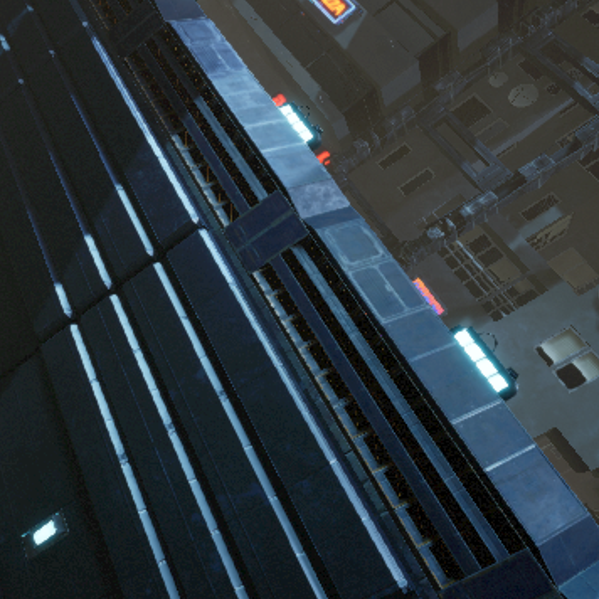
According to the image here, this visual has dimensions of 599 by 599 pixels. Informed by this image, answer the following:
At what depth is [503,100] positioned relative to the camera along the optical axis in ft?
71.6

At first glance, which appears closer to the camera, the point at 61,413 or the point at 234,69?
the point at 61,413

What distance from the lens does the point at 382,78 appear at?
2008 centimetres

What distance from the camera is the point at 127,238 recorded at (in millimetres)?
9027

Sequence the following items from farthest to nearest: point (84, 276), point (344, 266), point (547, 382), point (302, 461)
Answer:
point (547, 382), point (84, 276), point (344, 266), point (302, 461)

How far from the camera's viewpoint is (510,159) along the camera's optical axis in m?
22.6

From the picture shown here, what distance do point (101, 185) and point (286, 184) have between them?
11.3 feet

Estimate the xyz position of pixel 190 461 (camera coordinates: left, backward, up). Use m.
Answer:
(1.60, -7.61, -2.37)

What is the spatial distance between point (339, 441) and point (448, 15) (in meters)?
17.8

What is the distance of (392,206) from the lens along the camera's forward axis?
2177cm

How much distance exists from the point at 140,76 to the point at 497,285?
14.8 metres

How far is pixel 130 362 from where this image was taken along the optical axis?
824 cm

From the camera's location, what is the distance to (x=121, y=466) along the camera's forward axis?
773 centimetres

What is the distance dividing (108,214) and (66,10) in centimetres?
558

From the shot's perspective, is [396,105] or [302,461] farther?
[396,105]

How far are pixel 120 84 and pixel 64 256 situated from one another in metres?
3.64

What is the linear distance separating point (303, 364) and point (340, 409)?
972 mm

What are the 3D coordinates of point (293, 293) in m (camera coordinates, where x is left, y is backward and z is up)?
(0.14, -8.31, 0.08)

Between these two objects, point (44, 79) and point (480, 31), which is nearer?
point (44, 79)

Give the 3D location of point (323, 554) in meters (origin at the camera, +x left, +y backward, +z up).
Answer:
(-0.26, -6.62, -3.13)

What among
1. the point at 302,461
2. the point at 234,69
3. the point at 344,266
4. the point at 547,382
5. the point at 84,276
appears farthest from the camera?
the point at 547,382

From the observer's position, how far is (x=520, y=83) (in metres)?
21.8

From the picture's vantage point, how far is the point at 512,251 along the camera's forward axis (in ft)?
65.7
